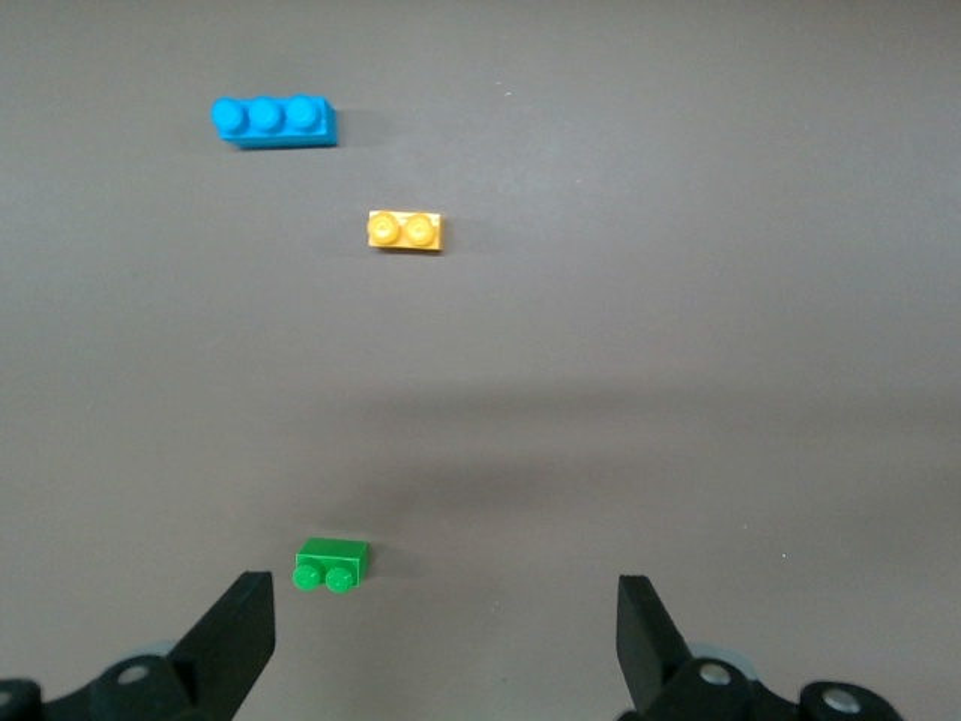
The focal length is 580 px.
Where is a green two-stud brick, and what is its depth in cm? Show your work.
Location: (332, 562)
Opposite edges: (296, 563), (367, 567)
Apparent size = sqrt((367 - 296)**2 + (567 - 563)**2) = 71 px
Physical size ~ 6.8 cm
Distance = focal length * physical size / apparent size = 580 * 6.8 / 71 = 55.5 cm
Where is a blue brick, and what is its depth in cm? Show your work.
Location: (302, 120)
Opposite edges: (214, 124), (335, 119)
Apparent size = sqrt((335 - 214)**2 + (124 - 119)**2) = 121 px
Physical size ~ 10.0 cm
Distance = focal length * physical size / apparent size = 580 * 10.0 / 121 = 47.9 cm
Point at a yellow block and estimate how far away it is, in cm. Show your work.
Location: (392, 229)
Opposite edges: (368, 228), (441, 233)
Apparent size = sqrt((441 - 368)**2 + (233 - 228)**2) = 73 px
Physical size ~ 6.3 cm
Distance = focal length * physical size / apparent size = 580 * 6.3 / 73 = 50.1 cm
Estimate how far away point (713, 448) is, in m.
0.583
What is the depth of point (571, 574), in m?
0.608
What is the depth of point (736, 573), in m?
0.606
